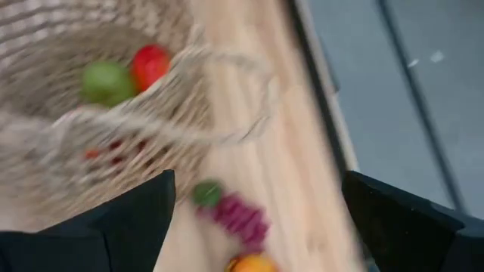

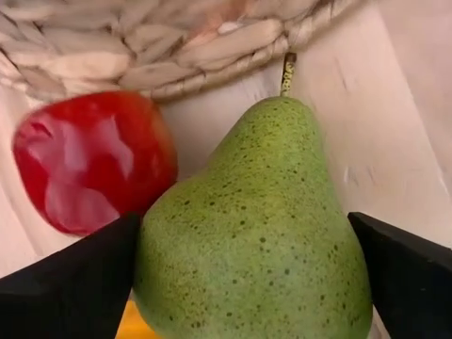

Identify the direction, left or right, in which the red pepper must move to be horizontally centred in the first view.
right

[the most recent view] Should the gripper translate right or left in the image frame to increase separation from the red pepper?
right

